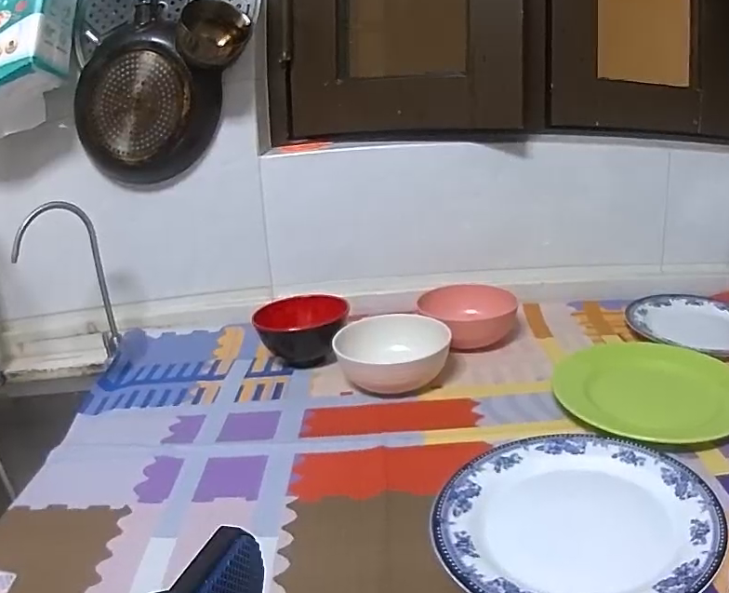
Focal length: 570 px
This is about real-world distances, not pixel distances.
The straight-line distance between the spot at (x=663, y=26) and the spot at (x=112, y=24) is 798 millimetres.
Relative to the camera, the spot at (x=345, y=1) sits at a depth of 730 millimetres.
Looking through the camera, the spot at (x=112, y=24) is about 674 millimetres away.
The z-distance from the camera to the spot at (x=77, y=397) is 695 millimetres.
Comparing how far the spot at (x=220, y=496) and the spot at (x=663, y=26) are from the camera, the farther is the spot at (x=663, y=26).
